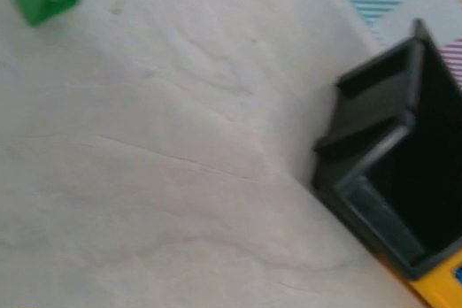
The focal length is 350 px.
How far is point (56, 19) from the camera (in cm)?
17.4
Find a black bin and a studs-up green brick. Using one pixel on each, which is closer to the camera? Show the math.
Black bin: at (396, 174), depth ≈ 34.8 cm
Studs-up green brick: at (41, 2), depth ≈ 15.3 cm
Compare the depths: 15.3 < 34.8
Answer: studs-up green brick
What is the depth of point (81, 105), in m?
0.171
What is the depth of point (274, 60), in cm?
28.2
